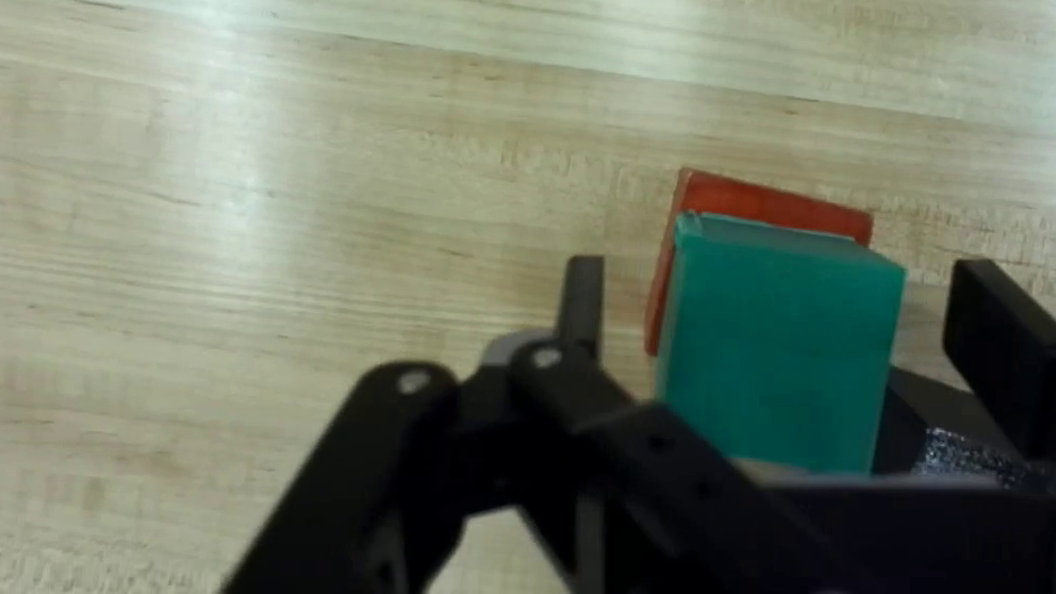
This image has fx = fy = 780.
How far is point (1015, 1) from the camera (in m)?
0.244
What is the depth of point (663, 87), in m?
0.250
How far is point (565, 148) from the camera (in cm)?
25.3
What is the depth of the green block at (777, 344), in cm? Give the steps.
Physical size ≈ 4.8 cm
Edge pixels: (663, 325), (889, 364)
Size in the image = sqrt((889 - 663)^2 + (364 - 325)^2) = 229 px
Depth = focal length * physical size / size in the image = 780 * 4.8 / 229 = 16.3 cm
